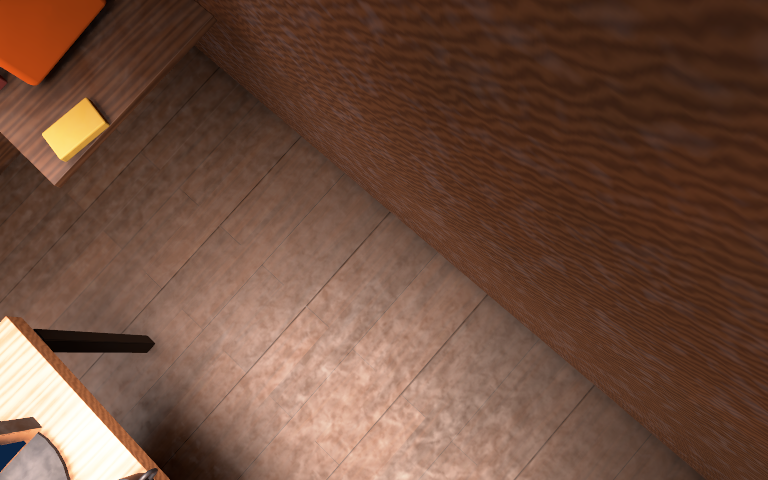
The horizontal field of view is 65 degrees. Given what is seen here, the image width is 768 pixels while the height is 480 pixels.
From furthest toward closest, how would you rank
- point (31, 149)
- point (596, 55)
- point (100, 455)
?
1. point (100, 455)
2. point (31, 149)
3. point (596, 55)

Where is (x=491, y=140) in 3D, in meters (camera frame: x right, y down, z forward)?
(0.138, -0.128, 0.772)

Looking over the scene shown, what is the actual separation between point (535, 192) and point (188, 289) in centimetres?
182.0

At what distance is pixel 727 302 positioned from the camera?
646mm

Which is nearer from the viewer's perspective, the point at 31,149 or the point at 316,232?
the point at 31,149

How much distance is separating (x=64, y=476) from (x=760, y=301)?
5.102ft

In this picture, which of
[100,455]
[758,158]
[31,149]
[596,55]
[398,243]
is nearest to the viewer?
[758,158]

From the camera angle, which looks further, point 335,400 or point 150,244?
point 150,244

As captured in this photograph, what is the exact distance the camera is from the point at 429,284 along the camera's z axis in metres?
2.225

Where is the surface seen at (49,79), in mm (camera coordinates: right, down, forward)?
(-651, -312, 1167)

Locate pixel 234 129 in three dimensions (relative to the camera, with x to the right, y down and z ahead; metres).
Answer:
(-0.608, -0.449, 2.439)

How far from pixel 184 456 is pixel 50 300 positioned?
836 millimetres

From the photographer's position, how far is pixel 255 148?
7.913 ft

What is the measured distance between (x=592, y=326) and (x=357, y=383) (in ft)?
3.650

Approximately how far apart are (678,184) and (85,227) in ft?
7.935

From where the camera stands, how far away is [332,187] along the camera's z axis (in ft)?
7.682

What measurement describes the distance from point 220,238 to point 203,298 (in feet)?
0.793

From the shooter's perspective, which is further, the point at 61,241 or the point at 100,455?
the point at 61,241

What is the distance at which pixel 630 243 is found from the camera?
2.337 ft

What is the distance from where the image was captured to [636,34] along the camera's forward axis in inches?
15.46

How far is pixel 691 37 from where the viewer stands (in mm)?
358

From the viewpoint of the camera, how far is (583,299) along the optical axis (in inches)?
44.58

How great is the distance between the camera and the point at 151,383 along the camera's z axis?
228.3cm
